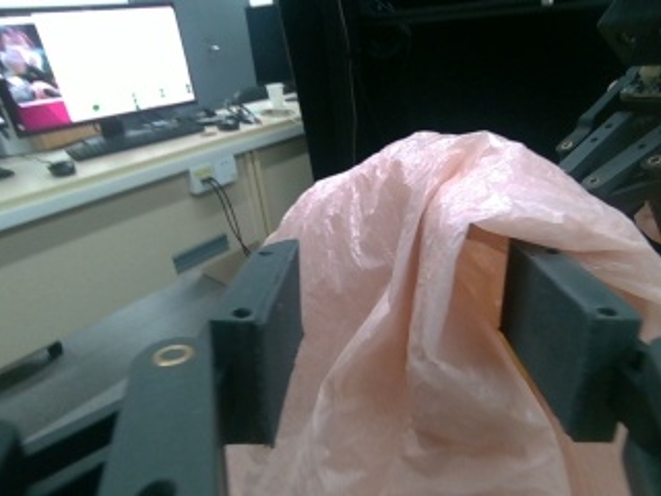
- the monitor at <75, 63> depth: 1.48 meters
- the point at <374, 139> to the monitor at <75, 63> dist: 0.99 meters
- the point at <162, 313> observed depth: 1.98 meters
